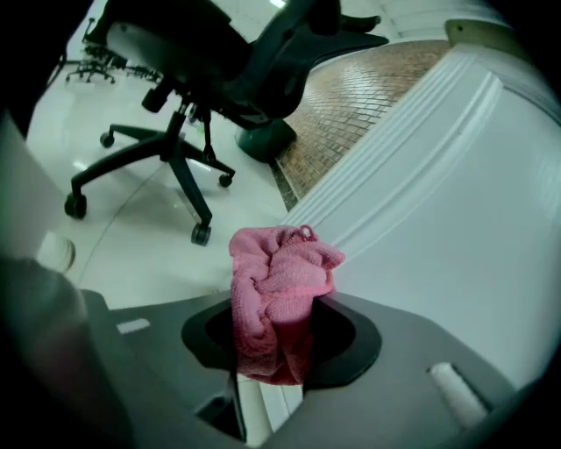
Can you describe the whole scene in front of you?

I see an indoor room with a pale, shiny floor and black office chairs on wheels, one of them close by. A brick-patterned wall runs along the back, with a large white panelled surface on the right. In the foreground, my gripper is holding a bunched pink cloth.

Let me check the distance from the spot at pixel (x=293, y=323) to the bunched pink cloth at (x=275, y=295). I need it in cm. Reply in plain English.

Somewhere around 2.1 centimetres.

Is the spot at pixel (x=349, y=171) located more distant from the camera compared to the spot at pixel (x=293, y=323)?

Yep.

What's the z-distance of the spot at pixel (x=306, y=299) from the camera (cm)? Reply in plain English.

Maybe 7.5 centimetres.

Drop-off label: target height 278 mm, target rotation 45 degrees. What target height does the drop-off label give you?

The label gives a target height of 278 mm.

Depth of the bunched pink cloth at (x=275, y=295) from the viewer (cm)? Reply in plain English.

That's 7.3 centimetres.

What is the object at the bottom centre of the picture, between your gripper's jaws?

A bunched pink cloth.

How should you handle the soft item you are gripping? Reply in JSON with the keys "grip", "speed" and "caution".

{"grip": "gentle but firm enough that the fabric does not slip", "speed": "slow and steady", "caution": "keep the loose folds and loop from snagging on nearby things"}

